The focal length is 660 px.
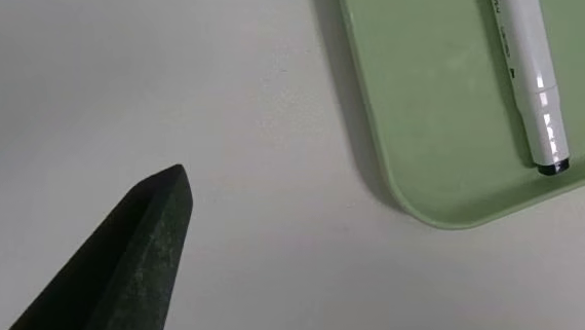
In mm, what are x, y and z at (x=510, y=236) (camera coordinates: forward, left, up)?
(281, -97, -32)

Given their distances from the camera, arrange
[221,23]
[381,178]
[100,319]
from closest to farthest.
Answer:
[100,319] < [221,23] < [381,178]

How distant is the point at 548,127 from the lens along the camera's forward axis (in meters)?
0.257

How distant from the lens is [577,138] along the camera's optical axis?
0.276 m

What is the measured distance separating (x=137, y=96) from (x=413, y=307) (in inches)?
5.47

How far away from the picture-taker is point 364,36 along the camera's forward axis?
248mm

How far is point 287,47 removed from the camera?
247 millimetres

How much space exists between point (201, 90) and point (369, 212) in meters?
0.080

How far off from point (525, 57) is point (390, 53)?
0.053 meters

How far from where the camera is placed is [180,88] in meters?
0.242

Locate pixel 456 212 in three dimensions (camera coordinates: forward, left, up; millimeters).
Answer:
(269, -69, -20)

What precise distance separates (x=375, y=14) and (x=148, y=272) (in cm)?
17.2

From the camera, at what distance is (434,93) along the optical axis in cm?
25.8

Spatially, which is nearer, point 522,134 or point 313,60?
point 313,60

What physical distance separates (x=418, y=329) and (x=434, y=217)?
0.051 m

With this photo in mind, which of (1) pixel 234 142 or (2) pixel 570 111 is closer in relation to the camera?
(1) pixel 234 142

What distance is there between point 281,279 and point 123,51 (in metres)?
0.101

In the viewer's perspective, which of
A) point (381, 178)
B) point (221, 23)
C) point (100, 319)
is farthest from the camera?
point (381, 178)

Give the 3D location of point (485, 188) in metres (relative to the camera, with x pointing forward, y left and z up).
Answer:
(0.271, -0.082, -0.010)

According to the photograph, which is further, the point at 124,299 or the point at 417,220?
the point at 417,220

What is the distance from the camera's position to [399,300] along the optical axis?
0.275m

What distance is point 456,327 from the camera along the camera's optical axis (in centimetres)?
28.3

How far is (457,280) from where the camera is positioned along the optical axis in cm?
27.9
